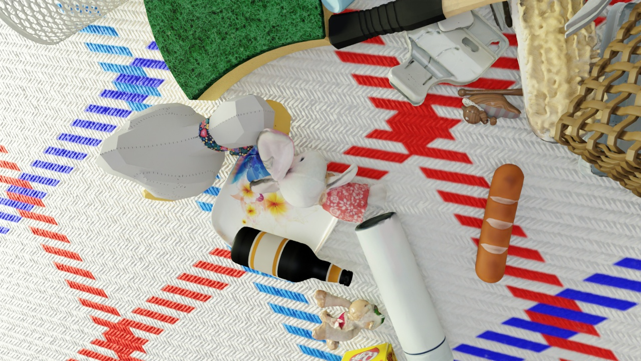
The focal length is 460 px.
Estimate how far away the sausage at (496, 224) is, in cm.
62.1
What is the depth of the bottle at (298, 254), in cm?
68.6
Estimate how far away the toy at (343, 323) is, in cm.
68.8
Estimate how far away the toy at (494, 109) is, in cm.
60.2
